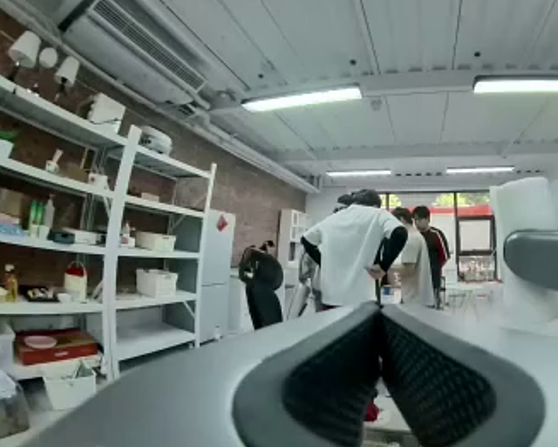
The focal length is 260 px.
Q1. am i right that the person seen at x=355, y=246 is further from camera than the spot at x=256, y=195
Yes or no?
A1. No.

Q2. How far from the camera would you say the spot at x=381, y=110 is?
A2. Estimated at 2.714 m.

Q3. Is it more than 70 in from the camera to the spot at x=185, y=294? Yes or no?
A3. Yes.

